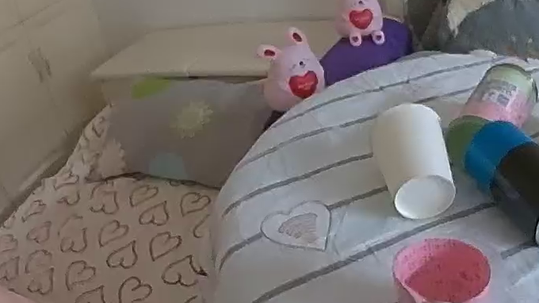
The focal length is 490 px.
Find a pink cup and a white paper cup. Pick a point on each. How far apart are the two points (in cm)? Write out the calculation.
Pink cup: at (441, 277), depth ≈ 31.6 cm
White paper cup: at (410, 155), depth ≈ 40.9 cm
Offset across the image ≈ 9.2 cm
Depth offset = 40.9 − 31.6 = 9.3 cm
Straight-line distance = √(offset across the image² + depth offset²) = √(9.2² + 9.3²) = 13.1 cm
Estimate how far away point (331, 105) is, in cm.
60.3
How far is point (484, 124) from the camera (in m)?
0.426
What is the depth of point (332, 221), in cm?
43.7
